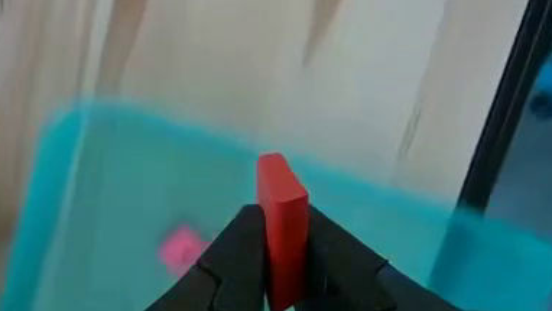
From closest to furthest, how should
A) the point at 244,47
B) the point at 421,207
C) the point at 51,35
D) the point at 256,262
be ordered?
the point at 256,262 < the point at 51,35 < the point at 244,47 < the point at 421,207

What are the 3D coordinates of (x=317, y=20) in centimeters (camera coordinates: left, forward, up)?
(-2.3, 26.4, 7.5)

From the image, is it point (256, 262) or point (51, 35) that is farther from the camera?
point (51, 35)

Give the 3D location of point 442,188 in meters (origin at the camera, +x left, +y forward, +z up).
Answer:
(-0.108, 0.315, -0.022)

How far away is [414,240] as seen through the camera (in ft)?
1.022

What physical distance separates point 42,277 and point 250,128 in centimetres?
14.6

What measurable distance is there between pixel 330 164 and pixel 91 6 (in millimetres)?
162

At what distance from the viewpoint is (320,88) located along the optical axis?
27.5 centimetres

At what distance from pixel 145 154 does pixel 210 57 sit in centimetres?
6.4

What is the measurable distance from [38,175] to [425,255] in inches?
9.59

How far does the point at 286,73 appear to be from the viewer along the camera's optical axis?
0.267 meters

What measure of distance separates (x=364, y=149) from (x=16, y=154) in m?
0.200

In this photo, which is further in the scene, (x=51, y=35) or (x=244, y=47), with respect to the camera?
(x=244, y=47)

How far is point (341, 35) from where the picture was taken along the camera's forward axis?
0.885 feet

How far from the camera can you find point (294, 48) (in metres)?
0.265

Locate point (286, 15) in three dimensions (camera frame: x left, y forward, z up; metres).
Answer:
(-0.006, 0.258, 0.077)

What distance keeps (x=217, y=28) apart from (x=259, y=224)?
0.590 ft

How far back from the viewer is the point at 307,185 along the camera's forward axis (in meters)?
0.285

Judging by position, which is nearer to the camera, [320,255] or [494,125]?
[320,255]

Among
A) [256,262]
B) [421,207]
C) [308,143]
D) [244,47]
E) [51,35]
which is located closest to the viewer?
[256,262]

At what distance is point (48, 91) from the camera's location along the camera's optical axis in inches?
9.29

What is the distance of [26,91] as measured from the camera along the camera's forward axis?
233 mm

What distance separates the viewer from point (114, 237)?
263mm
